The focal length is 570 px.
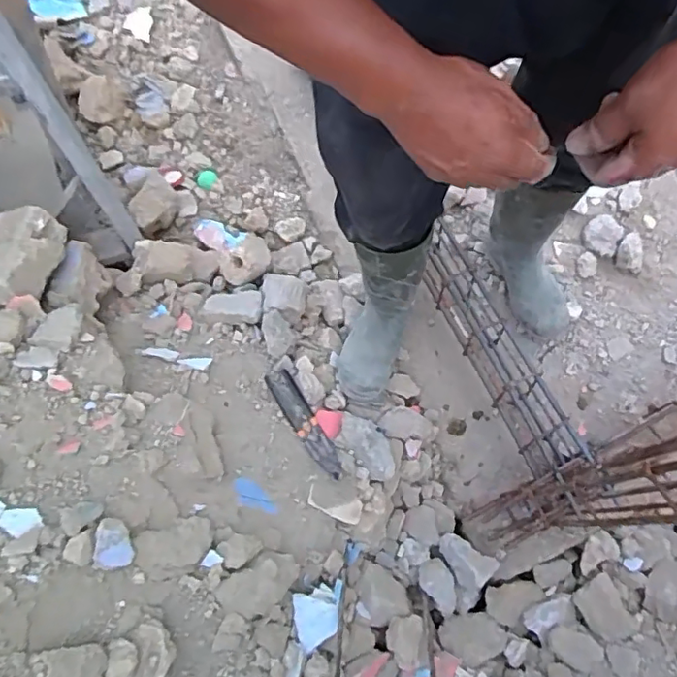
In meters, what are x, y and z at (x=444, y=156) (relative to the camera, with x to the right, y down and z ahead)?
(0.083, -0.142, 0.443)

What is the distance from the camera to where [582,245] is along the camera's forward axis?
1.155m

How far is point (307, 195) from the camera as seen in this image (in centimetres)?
127.7

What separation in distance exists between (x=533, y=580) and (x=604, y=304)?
555 mm

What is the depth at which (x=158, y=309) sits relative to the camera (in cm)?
105.5

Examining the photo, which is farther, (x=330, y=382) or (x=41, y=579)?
(x=330, y=382)

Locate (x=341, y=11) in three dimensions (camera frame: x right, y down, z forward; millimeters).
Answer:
(2, -207, 364)

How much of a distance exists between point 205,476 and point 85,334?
10.98 inches

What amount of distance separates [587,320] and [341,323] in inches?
19.43

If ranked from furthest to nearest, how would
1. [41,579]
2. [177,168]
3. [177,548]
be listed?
[177,168] > [177,548] > [41,579]

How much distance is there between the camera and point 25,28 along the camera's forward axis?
3.005ft

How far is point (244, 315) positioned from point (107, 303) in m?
0.252

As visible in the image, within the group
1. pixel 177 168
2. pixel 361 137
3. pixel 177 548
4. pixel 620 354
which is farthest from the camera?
pixel 177 168

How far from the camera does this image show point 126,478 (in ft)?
2.589

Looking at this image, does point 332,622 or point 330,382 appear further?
point 330,382

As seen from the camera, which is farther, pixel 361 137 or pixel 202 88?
pixel 202 88

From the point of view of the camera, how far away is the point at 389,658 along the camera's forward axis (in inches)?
35.63

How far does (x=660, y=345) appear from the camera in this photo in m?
1.111

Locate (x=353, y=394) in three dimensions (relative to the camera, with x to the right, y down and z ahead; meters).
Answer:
(0.028, 0.104, 1.055)

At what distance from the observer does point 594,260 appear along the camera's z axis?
1137mm

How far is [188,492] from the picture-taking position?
83.6cm

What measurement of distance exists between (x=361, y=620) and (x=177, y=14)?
1.480m

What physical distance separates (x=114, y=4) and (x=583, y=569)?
171.6cm
